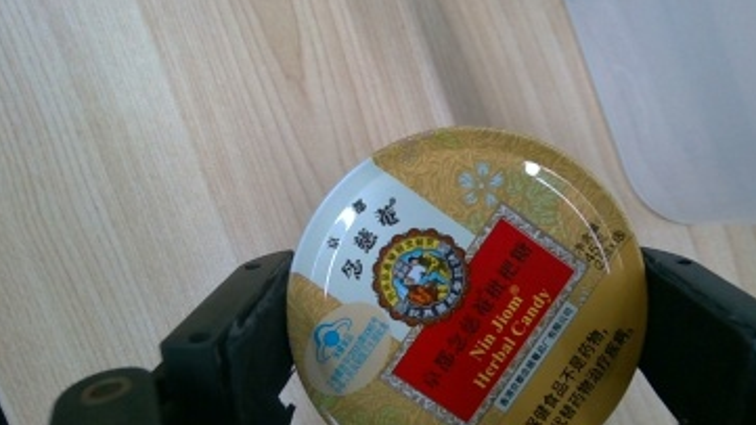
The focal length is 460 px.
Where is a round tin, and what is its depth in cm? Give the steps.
Position in the image: (470, 289)
Edge pixels: (290, 306), (646, 306)
Span in pixels = 646 - 290 = 356 px
True span: about 6.6 cm
Depth = focal length * true span / span in pixels = 460 * 6.6 / 356 = 8.5 cm
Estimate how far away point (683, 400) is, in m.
0.078
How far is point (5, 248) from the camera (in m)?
0.140
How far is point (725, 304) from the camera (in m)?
0.072
